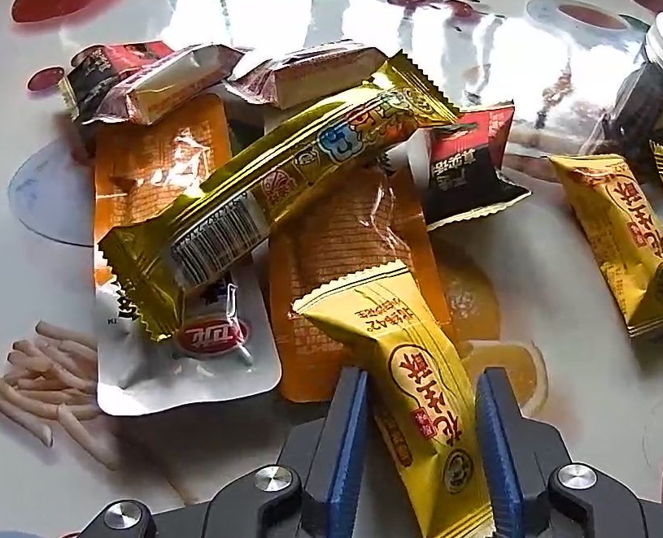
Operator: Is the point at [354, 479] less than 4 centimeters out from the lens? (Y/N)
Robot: N
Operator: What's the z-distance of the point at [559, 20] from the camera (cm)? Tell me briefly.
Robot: Looks like 25.8 centimeters.
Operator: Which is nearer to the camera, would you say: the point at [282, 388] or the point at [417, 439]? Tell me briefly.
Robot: The point at [417, 439] is closer.
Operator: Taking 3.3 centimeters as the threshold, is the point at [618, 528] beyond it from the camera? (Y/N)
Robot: Y
